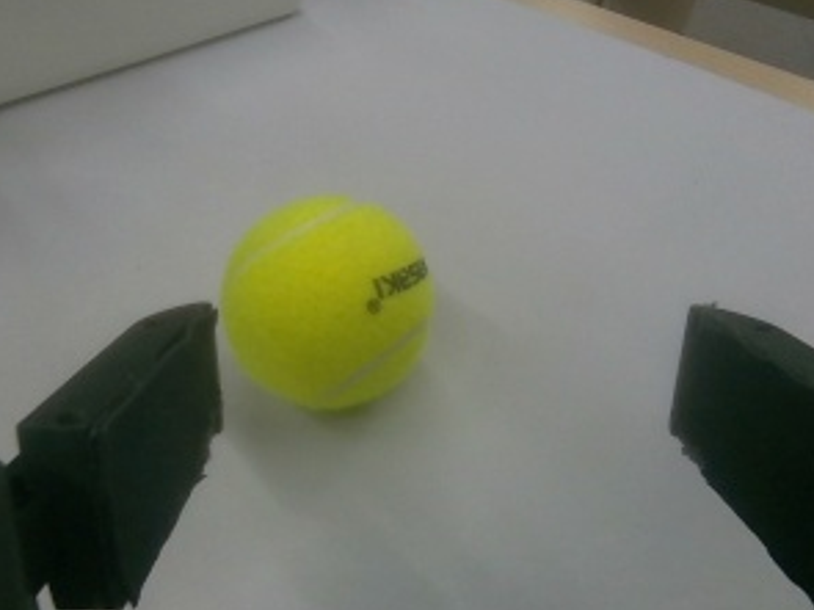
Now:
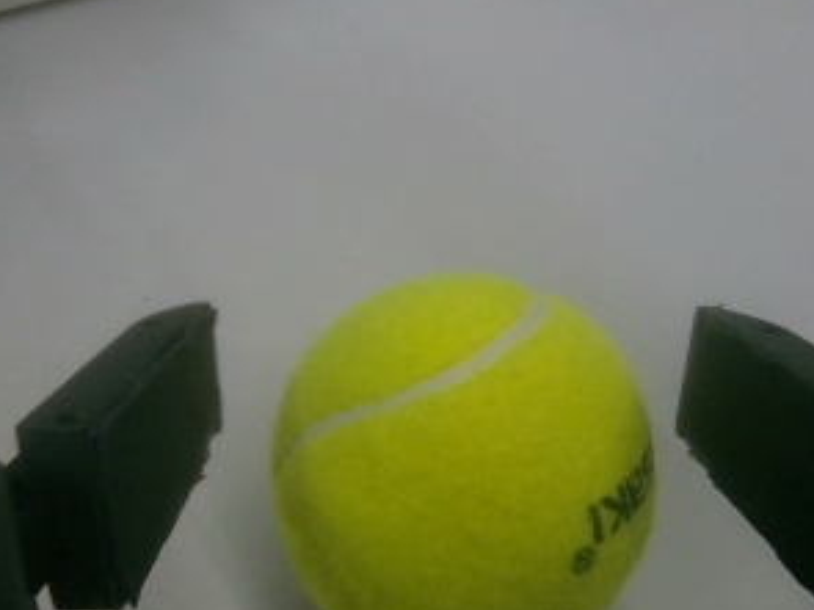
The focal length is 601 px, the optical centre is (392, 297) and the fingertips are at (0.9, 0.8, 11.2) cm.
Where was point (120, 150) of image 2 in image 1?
[112, 183]
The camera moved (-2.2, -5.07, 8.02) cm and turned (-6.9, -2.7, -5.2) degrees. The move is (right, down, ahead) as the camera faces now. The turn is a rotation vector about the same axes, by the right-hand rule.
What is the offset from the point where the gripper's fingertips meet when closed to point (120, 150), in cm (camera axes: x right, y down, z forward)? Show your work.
Match in image 1: (112, 183)
Lens distortion: small
Corrected for the turn = (112, 183) rotated by (6.9, 2.7, 5.2) degrees = (152, 85)
Disparity in y = 85 - 150 = -65 px
Pixels from centre = 85 - 297 = -212 px
Depth = (focal length * move down - pixels from centre * move ahead) / disparity = (601 * (-5.07) - (-212) * 8.02) / (-65) = (-3047.07 - (-1700.24)) / (-65) = -1346.83 / (-65) = 20.7 cm
Right of the camera = (x - centre x) * depth / focal length = (120 - 392) * 20.7 / 601 = -9.4 cm
Down from the camera = (y - centre y) * depth / focal length = (150 - 297) * 20.7 / 601 = -5.1 cm
Offset = (right, down, depth) - fingertips = (-9.4, -5.1, 20.7) - (0.9, 0.8, 11.2) = (-10.3, -5.9, 9.5) cm
Would closing now pinch that exact spot? no
